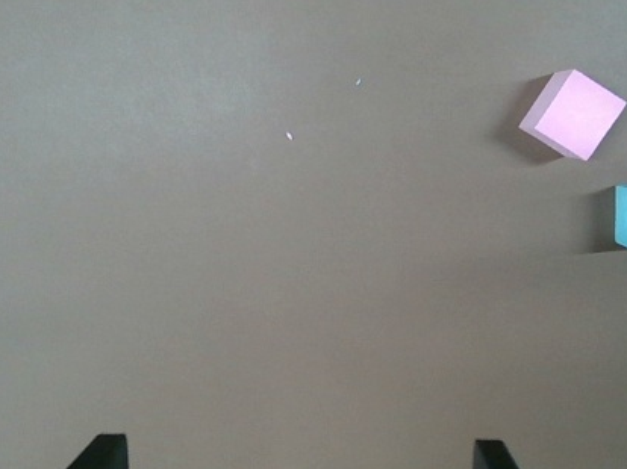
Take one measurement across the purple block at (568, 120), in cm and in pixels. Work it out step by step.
Real span ≈ 6.8 cm
Edge pixels: (552, 147), (593, 82)
Span in the image = √((593 - 552)² + (147 - 82)²) = 77 px
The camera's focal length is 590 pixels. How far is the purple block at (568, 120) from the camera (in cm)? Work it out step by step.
Distance = focal length × real span / span in the image = 590 × 6.8 / 77 = 52.1 cm
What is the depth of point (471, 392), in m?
0.666
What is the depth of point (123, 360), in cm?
67.5
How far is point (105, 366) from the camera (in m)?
0.678
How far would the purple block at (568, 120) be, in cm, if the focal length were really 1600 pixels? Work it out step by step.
Distance = focal length × real span / span in the image = 1600 × 6.8 / 77 = 141.3 cm
